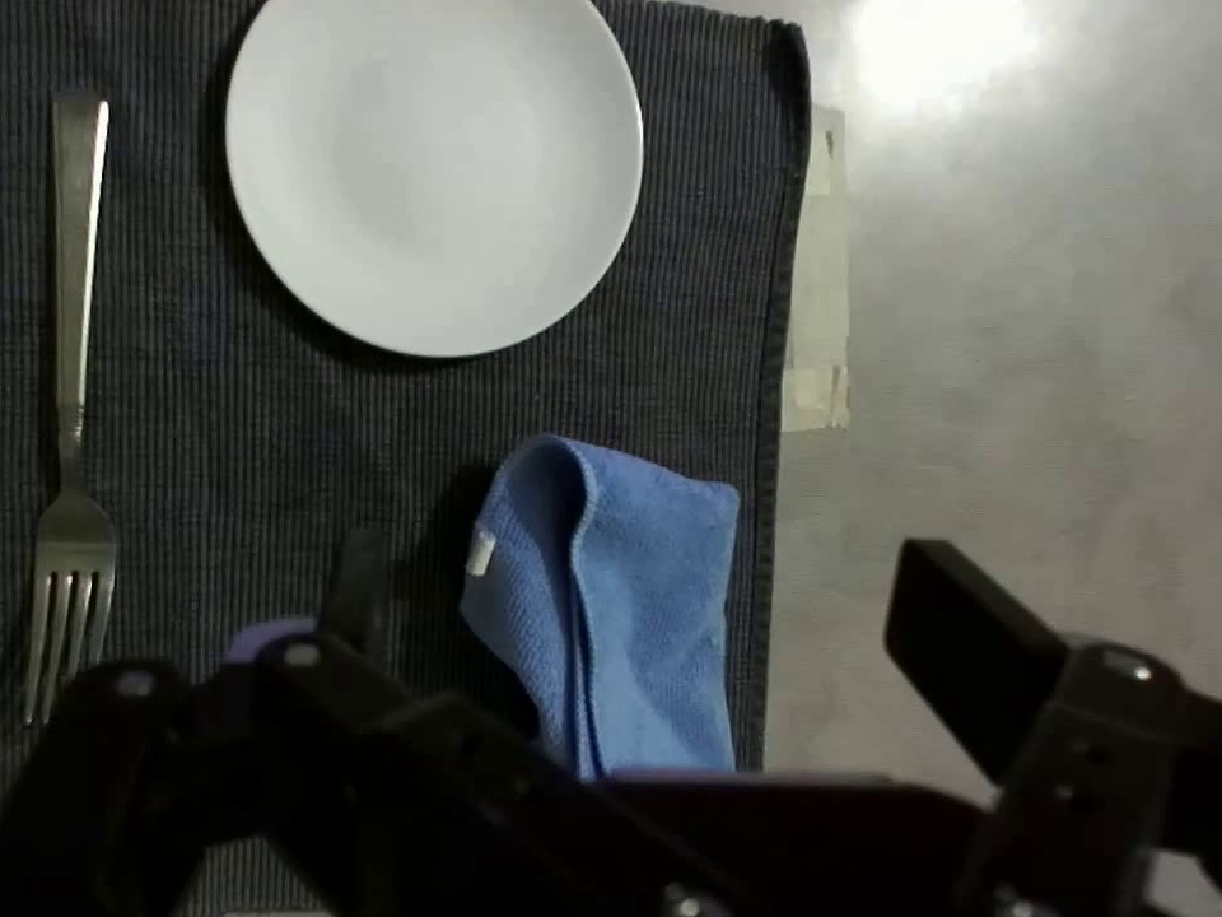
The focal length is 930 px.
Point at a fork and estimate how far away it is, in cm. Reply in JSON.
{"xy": [74, 562], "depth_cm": 30.8}
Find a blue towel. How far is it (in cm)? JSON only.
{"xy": [601, 555], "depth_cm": 29.9}
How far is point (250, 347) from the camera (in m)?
0.313
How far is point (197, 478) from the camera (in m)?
0.315
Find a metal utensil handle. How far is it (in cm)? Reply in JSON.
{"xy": [80, 110], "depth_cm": 29.6}
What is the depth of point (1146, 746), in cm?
9.2
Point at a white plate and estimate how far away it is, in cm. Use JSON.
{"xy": [437, 119], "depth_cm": 31.3}
